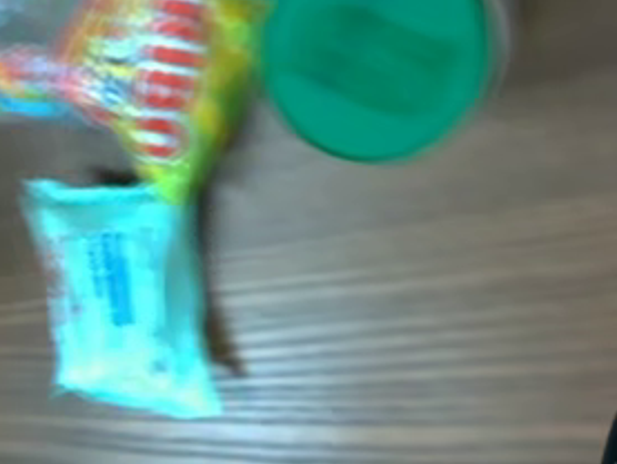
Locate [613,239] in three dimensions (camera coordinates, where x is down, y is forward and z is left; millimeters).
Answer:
(2, 282, -115)

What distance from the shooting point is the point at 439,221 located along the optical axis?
0.303 metres

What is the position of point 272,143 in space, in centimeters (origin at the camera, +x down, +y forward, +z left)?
(-3.9, 31.5, 1.6)

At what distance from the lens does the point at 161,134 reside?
0.293 metres

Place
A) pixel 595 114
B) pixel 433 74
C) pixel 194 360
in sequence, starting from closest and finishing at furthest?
pixel 433 74, pixel 595 114, pixel 194 360

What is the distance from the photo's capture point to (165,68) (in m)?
0.282

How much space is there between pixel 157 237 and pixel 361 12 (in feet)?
0.515

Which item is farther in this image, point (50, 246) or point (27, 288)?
point (27, 288)

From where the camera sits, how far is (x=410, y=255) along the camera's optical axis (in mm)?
312

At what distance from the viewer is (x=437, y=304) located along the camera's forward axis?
1.036 ft

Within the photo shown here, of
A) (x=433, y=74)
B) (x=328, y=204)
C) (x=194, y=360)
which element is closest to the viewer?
(x=433, y=74)

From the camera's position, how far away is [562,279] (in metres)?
0.294

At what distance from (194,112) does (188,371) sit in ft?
0.420

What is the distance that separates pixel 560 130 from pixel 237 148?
0.441 feet

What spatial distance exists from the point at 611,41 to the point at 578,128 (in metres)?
0.033

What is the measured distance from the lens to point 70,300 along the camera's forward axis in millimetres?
327

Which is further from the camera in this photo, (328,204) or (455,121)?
(328,204)

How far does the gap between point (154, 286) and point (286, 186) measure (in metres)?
0.075

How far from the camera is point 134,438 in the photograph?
40.9cm

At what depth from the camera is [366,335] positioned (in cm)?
33.3

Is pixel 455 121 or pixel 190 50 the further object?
pixel 190 50

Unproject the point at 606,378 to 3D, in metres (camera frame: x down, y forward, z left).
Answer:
(0.058, 0.303, -0.118)

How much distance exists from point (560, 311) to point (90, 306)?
0.202 meters
